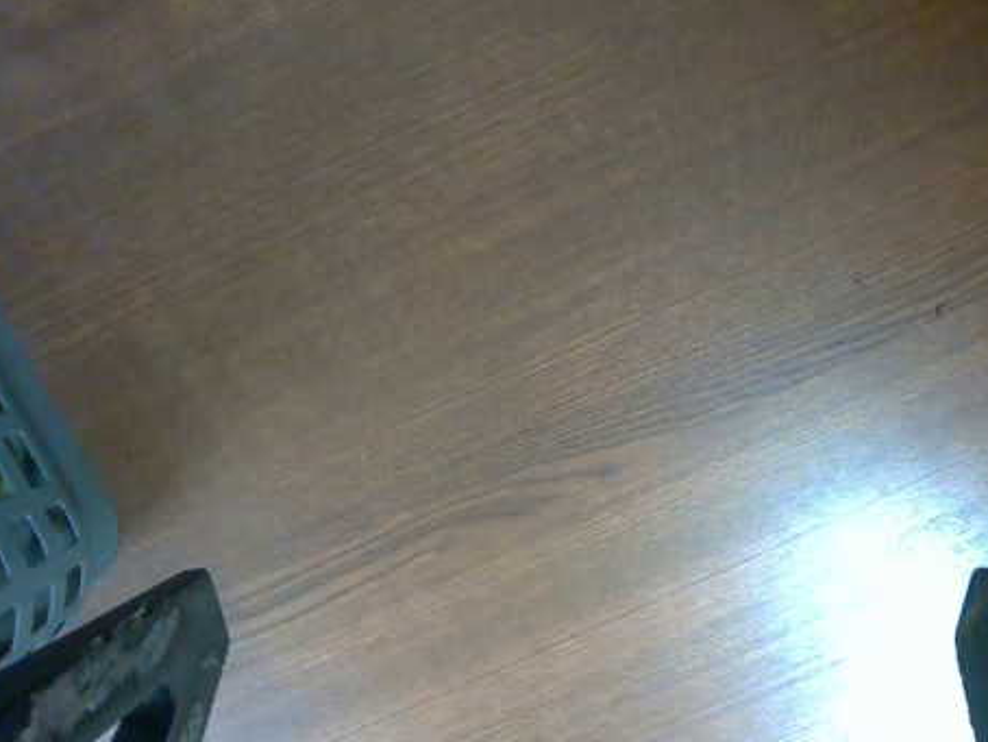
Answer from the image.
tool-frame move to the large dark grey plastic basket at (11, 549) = 23 cm left / 12 cm down / 15 cm forward
